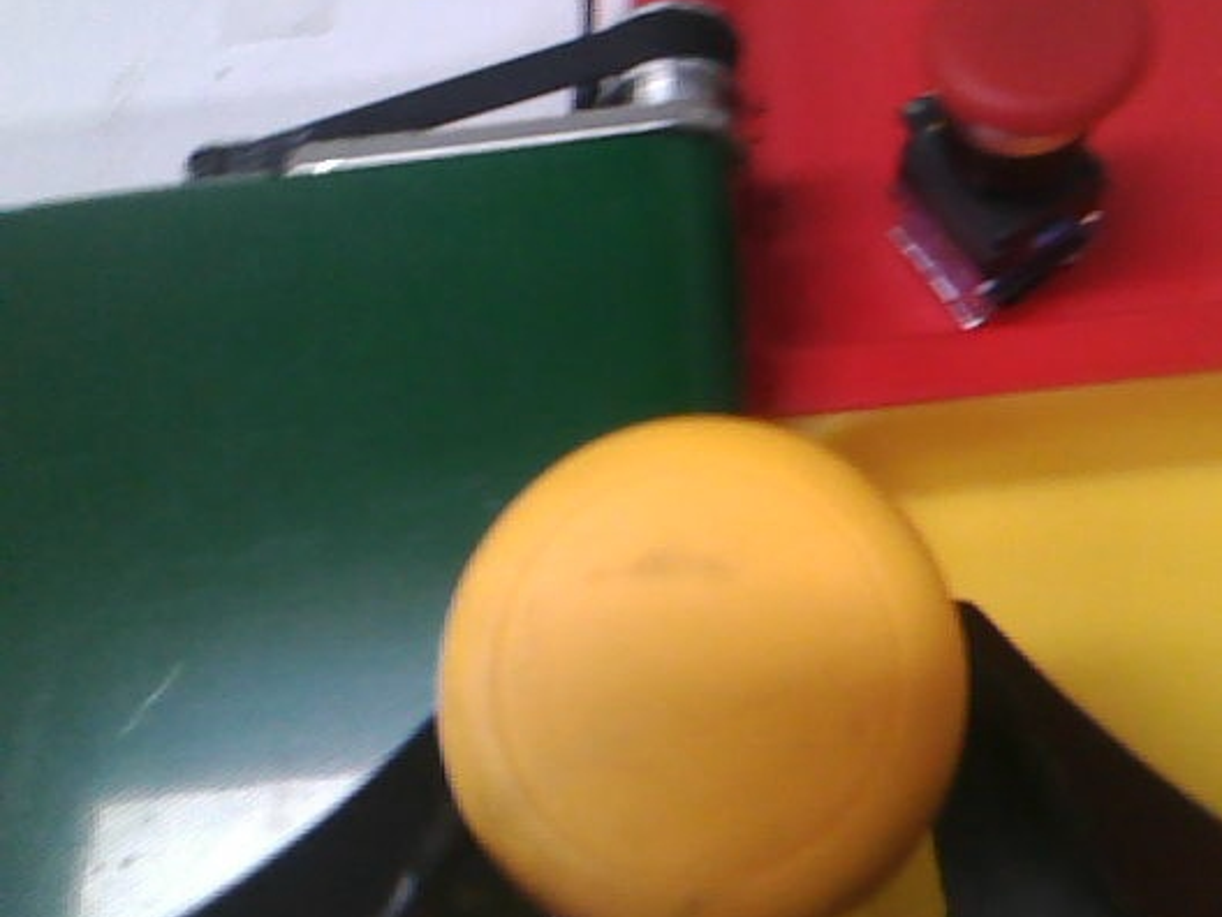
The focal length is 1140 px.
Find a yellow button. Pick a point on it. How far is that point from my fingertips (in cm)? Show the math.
Where the fingertips would meet: at (763, 700), depth ≈ 11.7 cm
Yellow button: at (702, 714), depth ≈ 7.6 cm
Ahead = object depth - fingertip depth = 7.6 - 11.7 = -4.1 cm
Right of the fingertips ≈ -0.5 cm
Down from the fingertips ≈ -1.0 cm
Distance = √(ahead² + right² + down²) = √((-4.1)² + (-0.5)² + (-1.0)²) = 4.2 cm
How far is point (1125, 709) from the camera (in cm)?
22.6
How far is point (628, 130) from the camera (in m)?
0.20
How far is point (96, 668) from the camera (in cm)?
17.6
